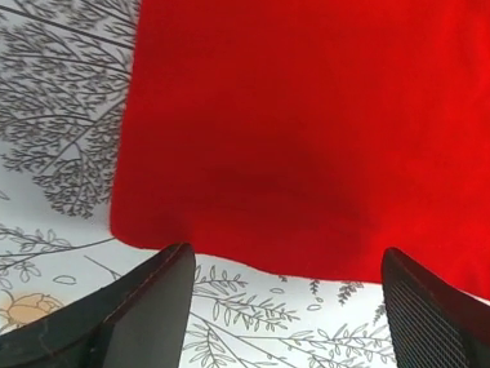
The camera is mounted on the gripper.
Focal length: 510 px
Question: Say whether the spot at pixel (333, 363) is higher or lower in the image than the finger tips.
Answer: In the image, the spot at pixel (333, 363) appears lower than the finger tips.

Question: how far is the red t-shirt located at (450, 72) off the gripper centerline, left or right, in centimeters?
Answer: In the left-right direction, the red t-shirt located at (450, 72) is displaced from the claw by 4.4 centimeters to the right.

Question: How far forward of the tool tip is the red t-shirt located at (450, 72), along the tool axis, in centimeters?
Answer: In the pointing direction, the distance still to close between the jaws and the red t-shirt located at (450, 72) is 2.9 centimeters.

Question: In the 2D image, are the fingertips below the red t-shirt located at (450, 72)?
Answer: Yes.

